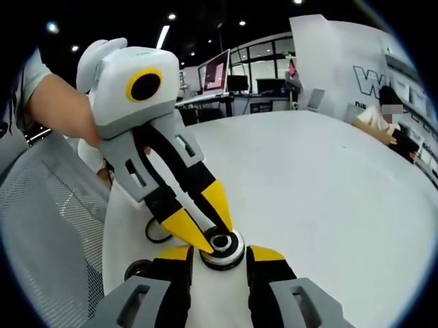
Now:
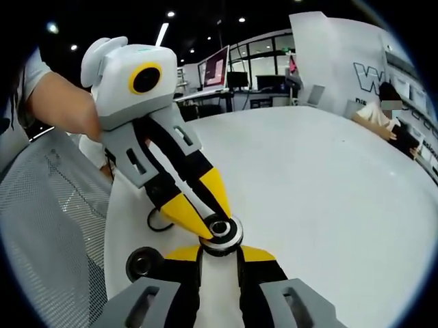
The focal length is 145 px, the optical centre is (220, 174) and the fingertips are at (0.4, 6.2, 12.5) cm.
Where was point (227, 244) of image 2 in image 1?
[228, 258]
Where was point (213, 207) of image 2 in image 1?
[215, 220]
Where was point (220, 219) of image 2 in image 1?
[221, 233]
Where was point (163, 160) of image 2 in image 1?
[163, 172]
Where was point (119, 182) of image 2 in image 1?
[117, 192]
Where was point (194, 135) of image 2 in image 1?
[196, 145]
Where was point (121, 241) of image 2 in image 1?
[119, 251]
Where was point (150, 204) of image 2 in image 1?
[149, 214]
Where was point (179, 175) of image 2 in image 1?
[180, 186]
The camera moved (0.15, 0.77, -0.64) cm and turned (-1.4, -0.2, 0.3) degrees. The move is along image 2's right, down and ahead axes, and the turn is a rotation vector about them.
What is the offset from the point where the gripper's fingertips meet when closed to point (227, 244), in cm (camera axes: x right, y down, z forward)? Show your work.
Match in image 1: (228, 258)
Lens distortion: too large to triangulate
Depth by eye ≈ 11.3 cm
Right of the camera ≈ 0.6 cm
Down from the camera ≈ 6.0 cm
From the fingertips = (right, down, depth) - fingertips = (0.6, 6.0, 11.3) - (0.4, 6.2, 12.5) = (0.2, -0.2, -1.2) cm
Between the fingers? yes
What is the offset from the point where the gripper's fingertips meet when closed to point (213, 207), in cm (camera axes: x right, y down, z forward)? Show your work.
Match in image 1: (215, 220)
Lens distortion: small
Corrected for the turn = (215, 220) rotated by (1.4, 0.2, -0.3) degrees = (216, 216)
Parallax in y = 216 - 207 = 9 px, too small to triangulate
Depth by eye ≈ 13.4 cm
Right of the camera = (x - centre x) * depth / focal length = (213 - 220) * 13.4 / 145 = -0.6 cm
Down from the camera = (y - centre y) * depth / focal length = (207 - 174) * 13.4 / 145 = 3.0 cm
From the fingertips = (right, down, depth) - fingertips = (-0.6, 3.0, 13.4) - (0.4, 6.2, 12.5) = (-1.0, -3.2, 0.9) cm
Between the fingers? no
